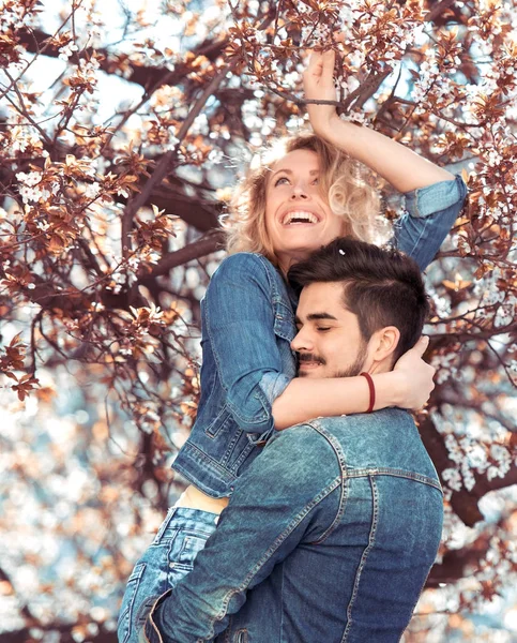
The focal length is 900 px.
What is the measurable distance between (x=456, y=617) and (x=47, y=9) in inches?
147

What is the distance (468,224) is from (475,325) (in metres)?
0.53

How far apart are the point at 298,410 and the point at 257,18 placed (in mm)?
2002

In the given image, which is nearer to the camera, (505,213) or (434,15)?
(505,213)

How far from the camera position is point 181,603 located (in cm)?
176

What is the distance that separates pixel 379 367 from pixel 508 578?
2840 mm

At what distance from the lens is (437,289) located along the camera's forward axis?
3.99 m

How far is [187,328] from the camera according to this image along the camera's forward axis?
11.2 feet

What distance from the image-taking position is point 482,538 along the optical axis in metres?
4.55

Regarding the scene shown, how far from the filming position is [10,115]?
308cm

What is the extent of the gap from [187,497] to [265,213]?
2.83 feet

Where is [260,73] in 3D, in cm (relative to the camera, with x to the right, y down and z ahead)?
(1, -66, 239)

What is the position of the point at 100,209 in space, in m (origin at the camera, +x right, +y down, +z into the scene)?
(-0.60, -0.43, 3.42)

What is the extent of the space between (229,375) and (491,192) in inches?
44.1

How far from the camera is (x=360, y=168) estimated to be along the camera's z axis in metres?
2.62

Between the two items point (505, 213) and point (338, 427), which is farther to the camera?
point (505, 213)

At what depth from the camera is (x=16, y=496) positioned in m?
5.72

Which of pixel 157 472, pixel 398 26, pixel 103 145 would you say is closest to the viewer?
pixel 398 26

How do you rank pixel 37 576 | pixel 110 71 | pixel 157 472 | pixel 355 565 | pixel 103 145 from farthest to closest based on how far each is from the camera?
pixel 37 576, pixel 157 472, pixel 110 71, pixel 103 145, pixel 355 565

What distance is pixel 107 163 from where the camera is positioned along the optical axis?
11.5 ft

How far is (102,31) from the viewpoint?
10.2ft

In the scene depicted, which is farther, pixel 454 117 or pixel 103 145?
pixel 454 117

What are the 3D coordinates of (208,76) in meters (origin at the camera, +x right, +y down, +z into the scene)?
(-0.20, -0.97, 3.54)
